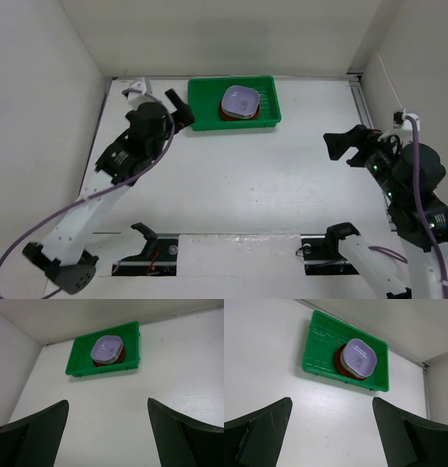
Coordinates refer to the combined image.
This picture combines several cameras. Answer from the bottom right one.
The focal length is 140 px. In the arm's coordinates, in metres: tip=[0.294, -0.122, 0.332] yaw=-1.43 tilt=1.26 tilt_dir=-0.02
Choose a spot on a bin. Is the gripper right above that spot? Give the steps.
Bin: pixel (322, 351)
Going straight down, the gripper lands at: (288, 420)
Error right in the image ~ 0.099 m
Error up in the image ~ 0.267 m
Image right, in the arm's axes = (cos(yaw), sin(yaw)) = (cos(-1.43), sin(-1.43)) = (0.140, -0.990)
Image up, in the arm's axes = (-sin(yaw), cos(yaw)) = (0.990, 0.140)
Move = error right * image right + error up * image up = 0.099 * (0.140, -0.990) + 0.267 * (0.990, 0.140) = (0.278, -0.061) m
New position = tip + move = (0.294, -0.122) + (0.278, -0.061) = (0.572, -0.183) m
Distance to move = sqrt(0.278**2 + (-0.061)**2) = 0.285 m
Lined up (within 0.02 m)? 0.285 >= 0.02, so no
